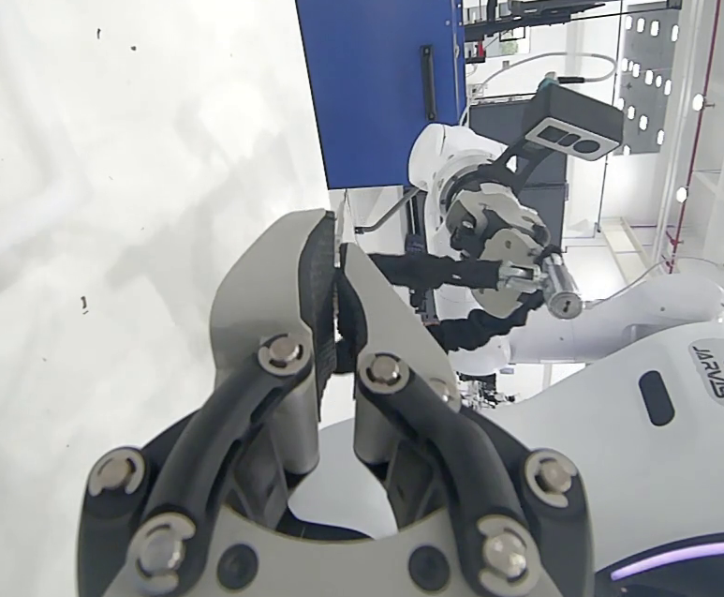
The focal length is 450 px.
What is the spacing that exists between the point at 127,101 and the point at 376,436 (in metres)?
0.33

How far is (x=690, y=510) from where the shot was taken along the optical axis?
37.9 centimetres

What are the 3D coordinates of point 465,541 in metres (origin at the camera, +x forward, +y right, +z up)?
(0.064, 0.014, -0.033)

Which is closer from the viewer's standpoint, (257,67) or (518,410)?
(257,67)

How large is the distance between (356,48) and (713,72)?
6.82 meters

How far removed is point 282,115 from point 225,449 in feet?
1.88

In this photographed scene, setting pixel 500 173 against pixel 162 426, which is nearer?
pixel 162 426

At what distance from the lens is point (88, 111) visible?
10.98 inches

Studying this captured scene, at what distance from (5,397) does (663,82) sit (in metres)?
7.32

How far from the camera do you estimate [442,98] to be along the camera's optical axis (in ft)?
2.72

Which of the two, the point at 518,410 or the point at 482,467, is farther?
the point at 518,410

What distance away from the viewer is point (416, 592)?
0.06 m

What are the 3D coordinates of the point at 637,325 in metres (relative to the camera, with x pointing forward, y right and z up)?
(0.557, 0.334, -0.033)

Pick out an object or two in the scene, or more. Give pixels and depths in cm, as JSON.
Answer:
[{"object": "keyhole", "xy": [566, 310], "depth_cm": 25.7}]

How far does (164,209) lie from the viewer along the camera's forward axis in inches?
14.15

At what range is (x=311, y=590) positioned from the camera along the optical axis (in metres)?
0.06

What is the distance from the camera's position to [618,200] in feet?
21.05

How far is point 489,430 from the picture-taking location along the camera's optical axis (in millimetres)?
88
